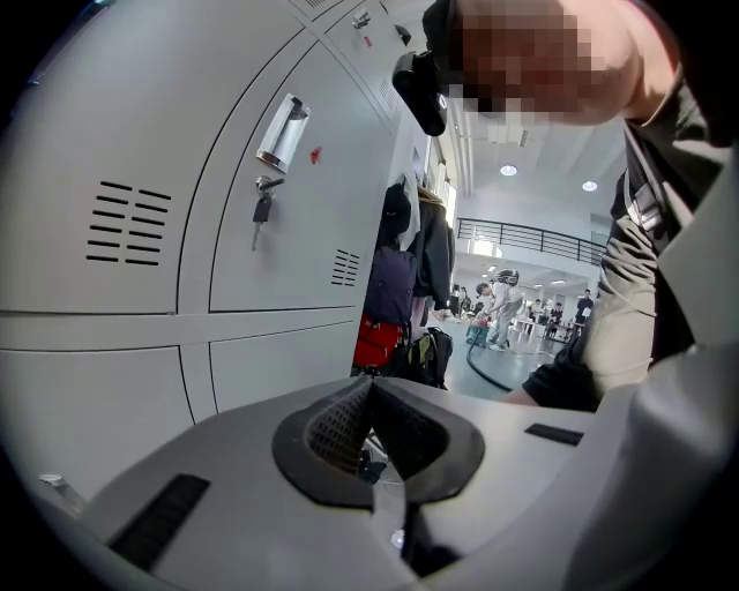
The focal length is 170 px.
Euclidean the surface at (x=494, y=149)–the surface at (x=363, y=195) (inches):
265
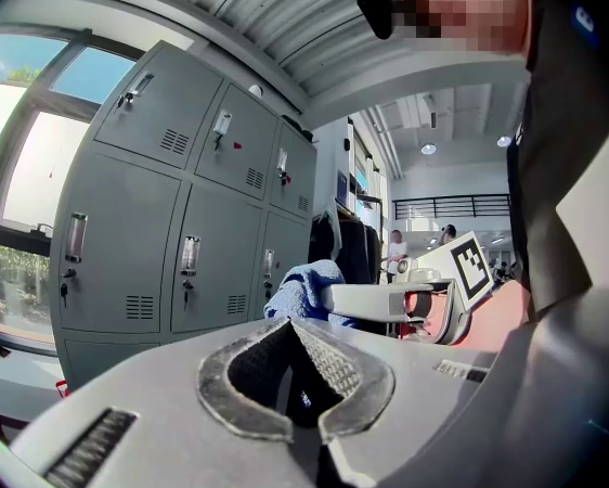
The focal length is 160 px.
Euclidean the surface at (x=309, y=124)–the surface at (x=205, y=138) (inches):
62
